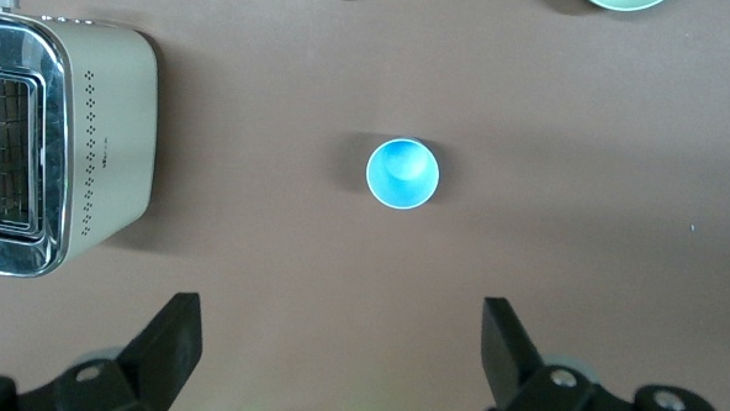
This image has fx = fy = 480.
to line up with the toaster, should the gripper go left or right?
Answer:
left
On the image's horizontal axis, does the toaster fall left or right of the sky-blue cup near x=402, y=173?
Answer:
left
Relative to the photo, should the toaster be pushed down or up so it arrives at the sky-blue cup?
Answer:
down
